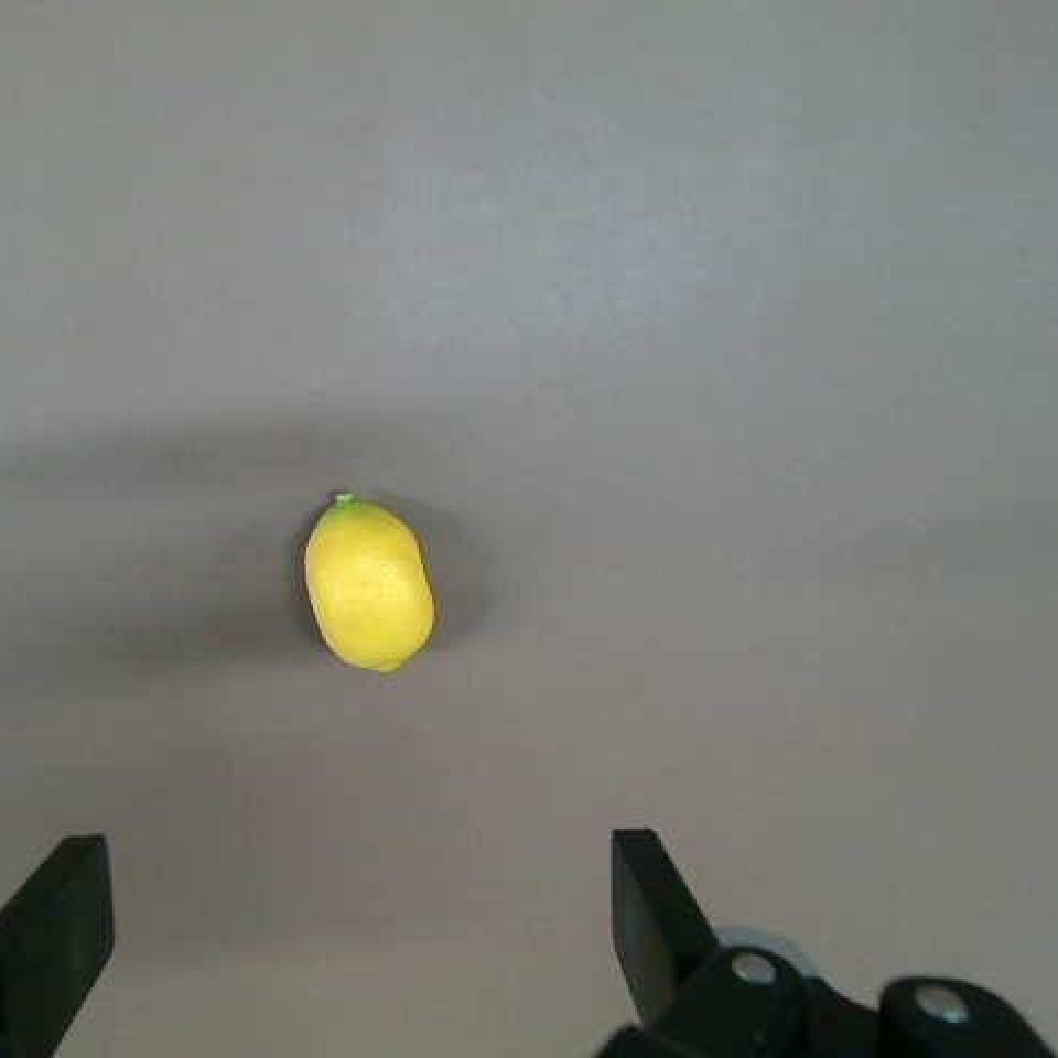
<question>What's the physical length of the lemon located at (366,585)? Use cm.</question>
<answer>Probably 9.2 cm.</answer>
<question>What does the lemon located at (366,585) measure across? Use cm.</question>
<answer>Just about 5.8 cm.</answer>
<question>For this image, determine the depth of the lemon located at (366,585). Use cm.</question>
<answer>I'd say 41.4 cm.</answer>
